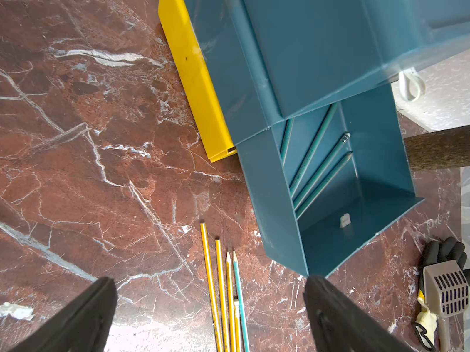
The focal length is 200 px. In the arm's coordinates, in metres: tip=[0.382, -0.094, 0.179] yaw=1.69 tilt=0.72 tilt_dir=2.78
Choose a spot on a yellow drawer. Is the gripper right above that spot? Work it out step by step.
Yellow drawer: at (197, 85)
Going straight down, the gripper lands at: (160, 238)
Offset right in the picture ≈ 0.028 m
Offset up in the picture ≈ 0.166 m
Picture right, in the arm's axes = (cos(yaw), sin(yaw)) = (cos(1.69), sin(1.69)) = (-0.119, 0.993)
Picture up, in the arm's axes = (-sin(yaw), cos(yaw)) = (-0.993, -0.119)
Move = offset right × picture right + offset up × picture up = 0.028 × (-0.119, 0.993) + 0.166 × (-0.993, -0.119) = (-0.168, 0.008) m
New position = tip + move = (0.382, -0.094) + (-0.168, 0.008) = (0.214, -0.086) m
Distance to move = √((-0.168)² + 0.008²) = 0.168 m
Lined up (within 0.02 m)? 0.168 ≥ 0.02, so no
